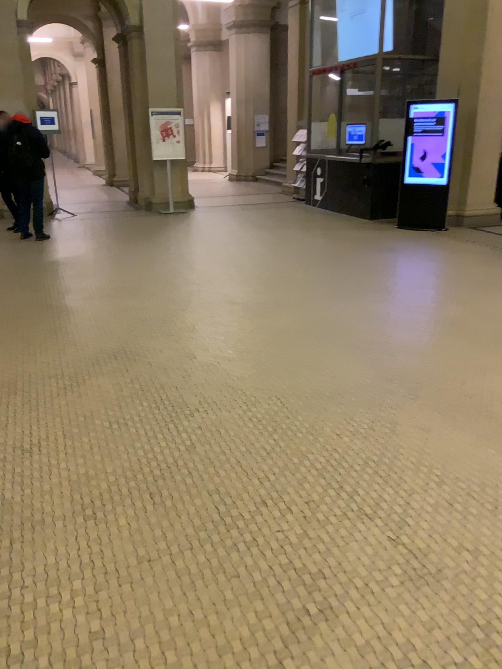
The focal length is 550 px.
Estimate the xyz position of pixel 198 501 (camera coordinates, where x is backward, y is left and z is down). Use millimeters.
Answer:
(-2328, 215, 733)

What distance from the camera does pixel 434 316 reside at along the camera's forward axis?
4.57 m

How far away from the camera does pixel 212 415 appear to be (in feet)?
9.92

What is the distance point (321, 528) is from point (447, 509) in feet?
1.74

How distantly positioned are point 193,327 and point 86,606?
107 inches

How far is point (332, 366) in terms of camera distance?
12.0 feet

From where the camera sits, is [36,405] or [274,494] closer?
[274,494]

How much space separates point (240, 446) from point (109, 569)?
0.93m

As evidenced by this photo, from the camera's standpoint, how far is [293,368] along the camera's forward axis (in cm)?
362

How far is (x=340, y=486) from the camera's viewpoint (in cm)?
242

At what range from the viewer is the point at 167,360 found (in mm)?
3752

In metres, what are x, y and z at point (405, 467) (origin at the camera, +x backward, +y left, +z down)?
(-2.54, -0.71, 0.64)

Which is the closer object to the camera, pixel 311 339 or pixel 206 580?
pixel 206 580

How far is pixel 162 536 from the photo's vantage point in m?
2.13

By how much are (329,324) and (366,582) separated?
268 cm

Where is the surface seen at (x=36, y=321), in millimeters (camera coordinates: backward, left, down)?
(-4539, 1745, -47)

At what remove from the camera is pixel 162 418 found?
300 cm

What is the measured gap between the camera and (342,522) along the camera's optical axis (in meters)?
2.19

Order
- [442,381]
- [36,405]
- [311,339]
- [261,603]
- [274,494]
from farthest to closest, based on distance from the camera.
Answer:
[311,339], [442,381], [36,405], [274,494], [261,603]

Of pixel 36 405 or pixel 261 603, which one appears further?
pixel 36 405

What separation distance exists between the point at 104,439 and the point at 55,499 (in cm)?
49

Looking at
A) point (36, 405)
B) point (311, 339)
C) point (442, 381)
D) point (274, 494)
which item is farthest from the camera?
point (311, 339)

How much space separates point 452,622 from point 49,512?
5.11 ft
